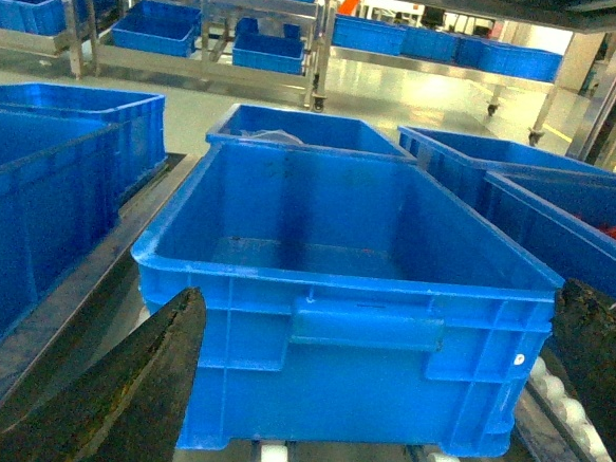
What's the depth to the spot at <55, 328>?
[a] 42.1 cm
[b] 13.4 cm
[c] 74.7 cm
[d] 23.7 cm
a
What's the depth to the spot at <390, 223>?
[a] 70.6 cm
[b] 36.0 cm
a
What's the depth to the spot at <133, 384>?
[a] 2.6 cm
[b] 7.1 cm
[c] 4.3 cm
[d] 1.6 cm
b
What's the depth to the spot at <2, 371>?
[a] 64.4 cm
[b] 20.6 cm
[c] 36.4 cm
c
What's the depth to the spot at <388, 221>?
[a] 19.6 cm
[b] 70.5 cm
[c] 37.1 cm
b
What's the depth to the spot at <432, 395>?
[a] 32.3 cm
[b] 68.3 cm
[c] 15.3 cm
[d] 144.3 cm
a
